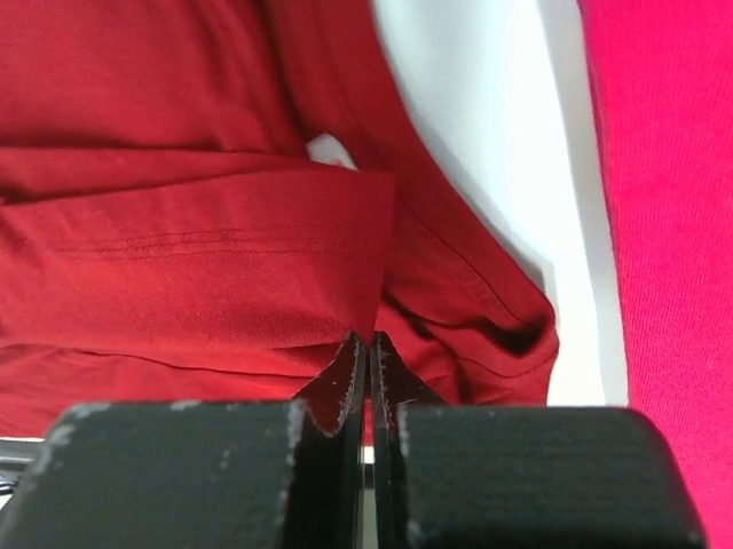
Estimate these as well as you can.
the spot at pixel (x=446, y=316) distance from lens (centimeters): 18
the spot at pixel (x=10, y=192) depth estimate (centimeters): 19
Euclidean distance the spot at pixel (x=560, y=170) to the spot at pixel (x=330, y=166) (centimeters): 7
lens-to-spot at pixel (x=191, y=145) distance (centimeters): 16
